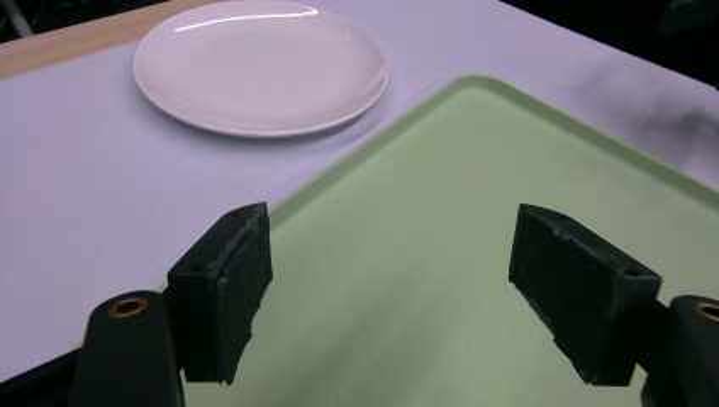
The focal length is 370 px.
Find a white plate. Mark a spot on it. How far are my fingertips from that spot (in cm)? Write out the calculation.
Where the fingertips would meet: at (391, 228), depth ≈ 11.4 cm
White plate: at (258, 63), depth ≈ 32.2 cm
Forward = object depth - fingertip depth = 32.2 - 11.4 = 20.8 cm
Right of the fingertips ≈ -9.8 cm
Down from the fingertips ≈ -13.0 cm
Straight-line distance = sqrt(forward^2 + right^2 + down^2) = sqrt(20.8^2 + (-9.8)^2 + (-13.0)^2) = 26.4 cm
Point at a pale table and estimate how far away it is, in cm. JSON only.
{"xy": [77, 170], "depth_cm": 23.3}
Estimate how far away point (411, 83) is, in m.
0.343
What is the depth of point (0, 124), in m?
0.247
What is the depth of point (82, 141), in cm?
24.7
